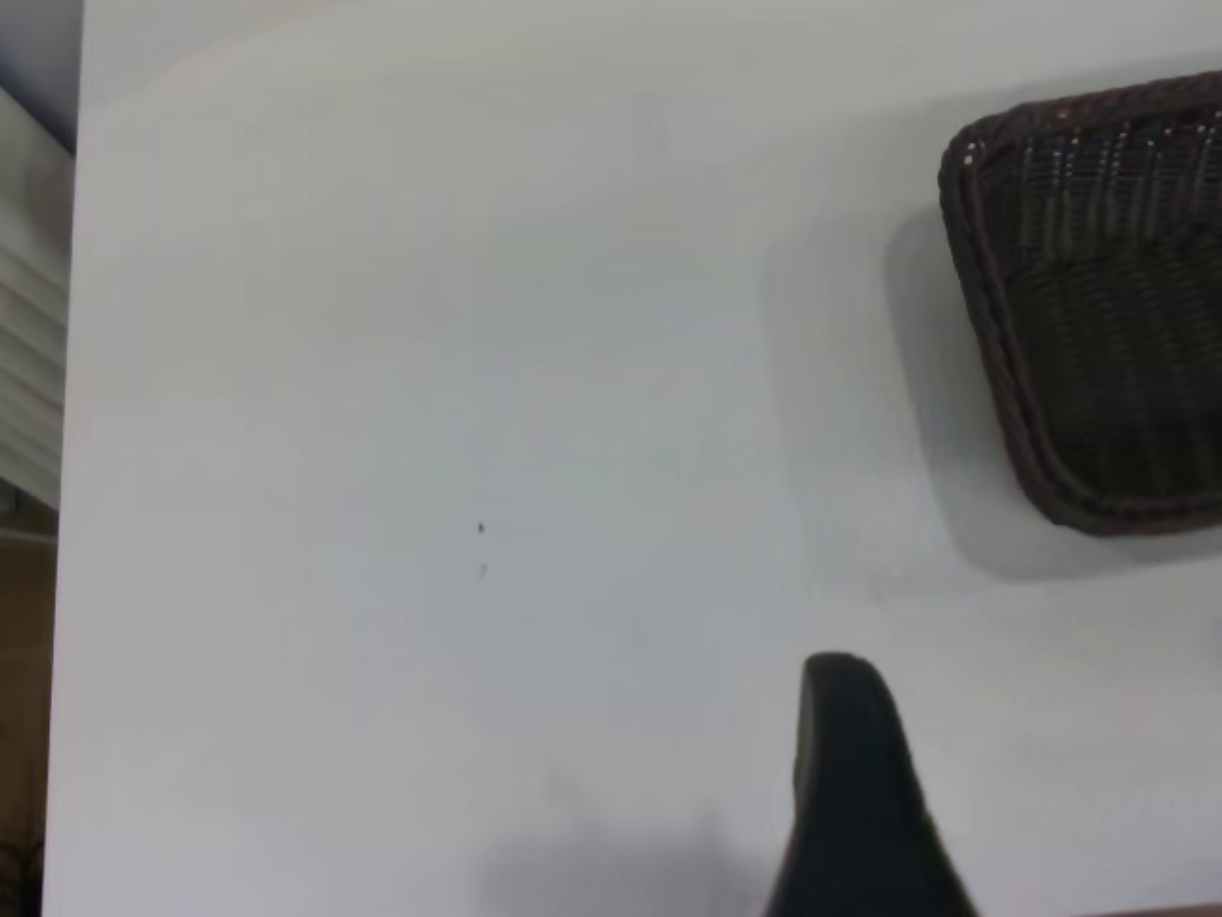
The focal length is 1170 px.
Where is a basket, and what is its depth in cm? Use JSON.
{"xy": [1110, 304], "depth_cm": 57.1}
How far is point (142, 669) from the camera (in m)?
0.568
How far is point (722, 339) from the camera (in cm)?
59.6
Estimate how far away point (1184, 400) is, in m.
0.554
